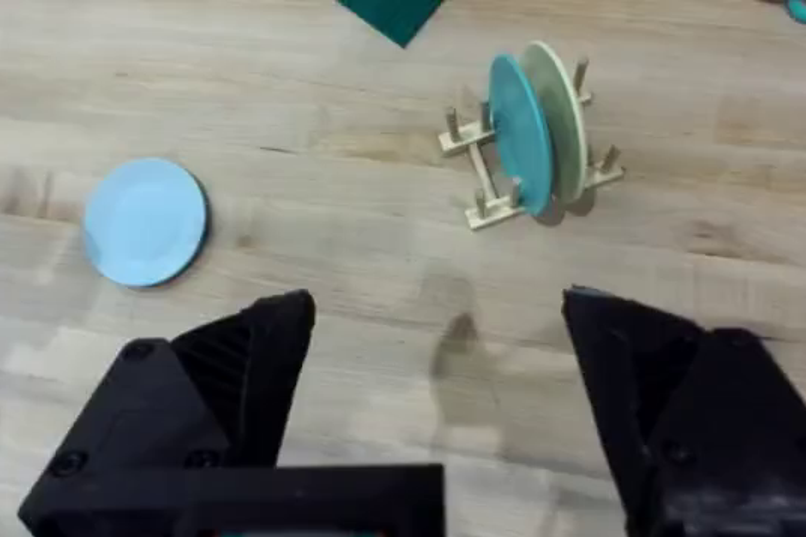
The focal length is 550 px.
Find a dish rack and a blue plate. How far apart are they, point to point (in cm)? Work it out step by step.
Dish rack: at (468, 139), depth ≈ 44.8 cm
Blue plate: at (145, 221), depth ≈ 48.6 cm
Offset across the image ≈ 29.1 cm
Depth offset = 48.6 - 44.8 = 3.8 cm
Distance = √(offset across the image² + depth offset²) = √(29.1² + 3.8²) = 29.3 cm
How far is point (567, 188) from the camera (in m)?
0.387
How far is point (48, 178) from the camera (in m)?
0.511
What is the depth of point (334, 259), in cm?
46.4
